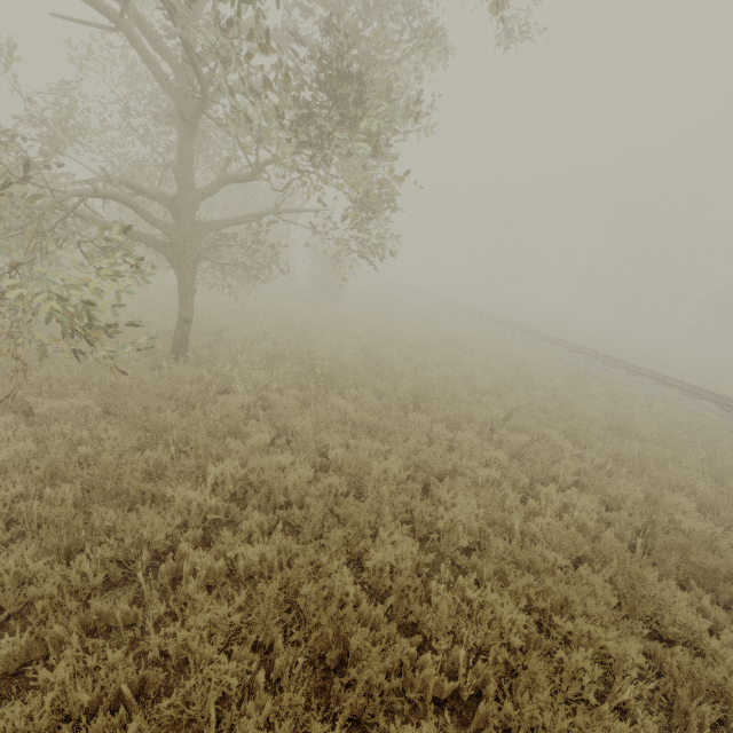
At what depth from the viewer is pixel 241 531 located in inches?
183

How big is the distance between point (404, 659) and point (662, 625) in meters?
3.52

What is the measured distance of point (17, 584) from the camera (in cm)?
348

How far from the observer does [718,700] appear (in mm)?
3770

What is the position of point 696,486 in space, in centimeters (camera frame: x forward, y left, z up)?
(801, -722, -262)

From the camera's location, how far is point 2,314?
4828 millimetres

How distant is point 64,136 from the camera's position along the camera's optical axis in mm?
8617

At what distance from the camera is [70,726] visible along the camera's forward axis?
2.53 m

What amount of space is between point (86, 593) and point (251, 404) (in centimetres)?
511

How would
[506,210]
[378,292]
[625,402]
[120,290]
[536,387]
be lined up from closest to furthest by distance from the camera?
[120,290], [536,387], [625,402], [378,292], [506,210]

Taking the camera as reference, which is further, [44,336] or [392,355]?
[392,355]

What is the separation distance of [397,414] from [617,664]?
17.4ft

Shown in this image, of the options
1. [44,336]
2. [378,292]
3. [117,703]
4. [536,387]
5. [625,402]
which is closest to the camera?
[117,703]

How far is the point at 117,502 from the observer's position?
185 inches

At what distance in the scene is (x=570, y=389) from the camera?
1345 centimetres

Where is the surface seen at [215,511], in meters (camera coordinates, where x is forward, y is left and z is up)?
(4.99, 2.05, -1.97)

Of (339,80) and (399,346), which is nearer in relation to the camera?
(339,80)

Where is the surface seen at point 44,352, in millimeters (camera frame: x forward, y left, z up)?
(6137, 5398, 240)

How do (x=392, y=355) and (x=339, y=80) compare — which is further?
(x=392, y=355)

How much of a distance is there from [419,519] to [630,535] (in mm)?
3653
